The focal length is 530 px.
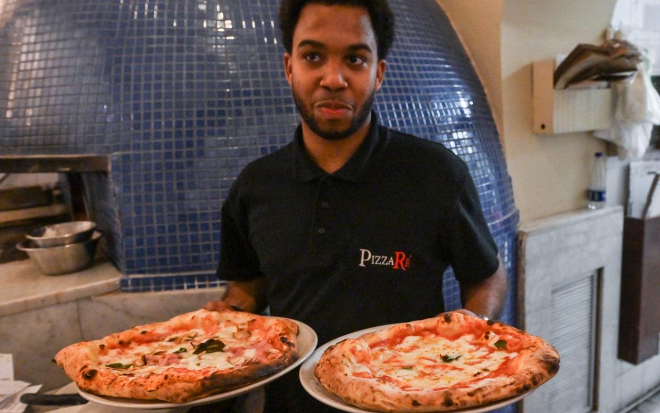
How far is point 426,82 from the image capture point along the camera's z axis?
8.97ft

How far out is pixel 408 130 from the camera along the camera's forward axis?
256 centimetres

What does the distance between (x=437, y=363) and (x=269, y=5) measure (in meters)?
1.90

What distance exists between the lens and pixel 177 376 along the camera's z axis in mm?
1220

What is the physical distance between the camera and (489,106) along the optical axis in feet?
10.1

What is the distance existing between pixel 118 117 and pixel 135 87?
153mm

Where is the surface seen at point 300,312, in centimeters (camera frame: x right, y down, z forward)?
(-9, 34, 168)

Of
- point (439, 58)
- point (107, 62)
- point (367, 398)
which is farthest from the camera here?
point (439, 58)

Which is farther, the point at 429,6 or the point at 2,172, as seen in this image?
the point at 429,6

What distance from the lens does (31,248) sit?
2.41 meters

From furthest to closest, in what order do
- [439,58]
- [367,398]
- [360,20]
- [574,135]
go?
[574,135] → [439,58] → [360,20] → [367,398]

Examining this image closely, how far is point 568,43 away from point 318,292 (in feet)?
8.58

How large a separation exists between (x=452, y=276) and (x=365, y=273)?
3.62ft

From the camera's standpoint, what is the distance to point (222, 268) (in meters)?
1.90

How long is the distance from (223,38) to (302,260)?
128 centimetres

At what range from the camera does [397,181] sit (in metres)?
1.63

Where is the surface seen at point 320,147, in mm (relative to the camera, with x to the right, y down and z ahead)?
(-29, -188, 1700)

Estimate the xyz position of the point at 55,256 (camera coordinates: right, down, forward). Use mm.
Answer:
(-1246, 228, 2402)

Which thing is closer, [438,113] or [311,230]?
[311,230]

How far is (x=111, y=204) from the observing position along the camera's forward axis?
239cm

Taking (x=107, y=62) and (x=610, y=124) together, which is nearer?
(x=107, y=62)

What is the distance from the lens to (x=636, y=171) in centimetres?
382

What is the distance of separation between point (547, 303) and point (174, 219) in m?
2.22
